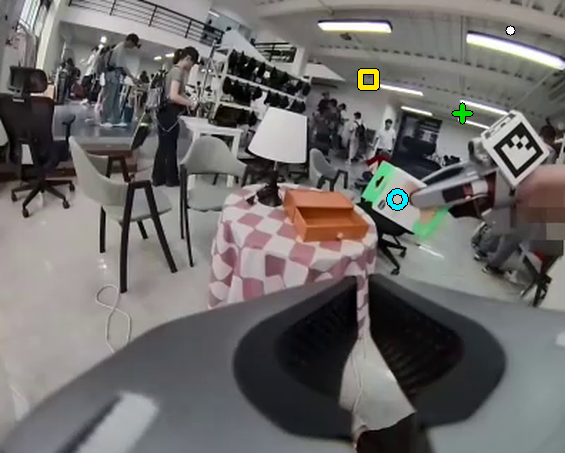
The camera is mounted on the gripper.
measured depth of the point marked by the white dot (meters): 0.84
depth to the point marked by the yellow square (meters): 3.61
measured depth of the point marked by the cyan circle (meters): 0.28
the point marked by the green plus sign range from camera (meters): 2.99
